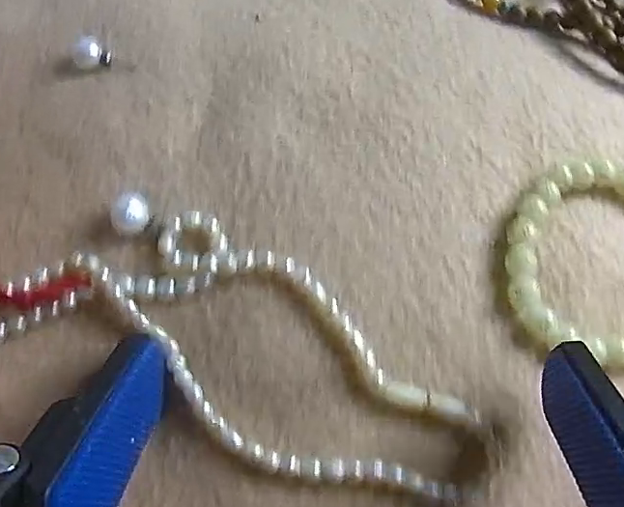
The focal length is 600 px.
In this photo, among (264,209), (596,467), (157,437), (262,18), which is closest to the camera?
(596,467)

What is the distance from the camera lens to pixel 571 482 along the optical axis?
0.119 metres

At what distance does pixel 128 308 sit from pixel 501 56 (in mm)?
128

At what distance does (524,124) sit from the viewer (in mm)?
157

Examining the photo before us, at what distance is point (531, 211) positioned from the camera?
0.463 ft

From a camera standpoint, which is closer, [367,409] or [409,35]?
[367,409]

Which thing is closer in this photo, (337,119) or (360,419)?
(360,419)

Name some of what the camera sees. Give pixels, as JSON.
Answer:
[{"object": "pale yellow bead bracelet", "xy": [595, 264]}, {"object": "white pearl necklace", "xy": [247, 360]}]

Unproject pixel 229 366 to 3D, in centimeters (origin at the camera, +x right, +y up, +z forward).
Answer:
(-1.7, -2.4, 12.2)

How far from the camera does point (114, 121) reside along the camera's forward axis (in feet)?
0.460

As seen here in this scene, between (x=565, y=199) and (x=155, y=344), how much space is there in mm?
109

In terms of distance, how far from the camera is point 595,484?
0.282 feet

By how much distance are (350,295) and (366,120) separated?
4.8cm

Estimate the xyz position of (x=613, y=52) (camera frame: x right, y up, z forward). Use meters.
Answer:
(0.098, 0.063, 0.167)

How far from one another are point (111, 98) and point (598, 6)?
166 mm

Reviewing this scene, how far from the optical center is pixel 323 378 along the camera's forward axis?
0.123 metres

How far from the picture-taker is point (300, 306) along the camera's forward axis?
12.9cm

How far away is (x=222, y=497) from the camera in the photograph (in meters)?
0.111
